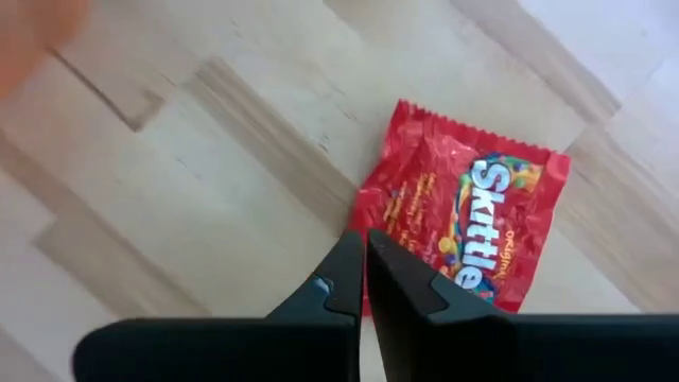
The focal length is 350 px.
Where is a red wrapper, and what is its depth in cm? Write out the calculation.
Position in the image: (460, 190)
Opposite edges: (369, 176), (546, 236)
Apparent span = √((546 - 369)² + (236 - 176)²) = 187 px
Real span ≈ 7.3 cm
Depth = focal length · real span / apparent span = 350 · 7.3 / 187 = 13.7 cm
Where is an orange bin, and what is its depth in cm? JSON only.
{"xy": [40, 22], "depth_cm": 13.1}
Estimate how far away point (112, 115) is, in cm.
13.2
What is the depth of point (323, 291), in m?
0.07
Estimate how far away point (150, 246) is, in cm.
13.2
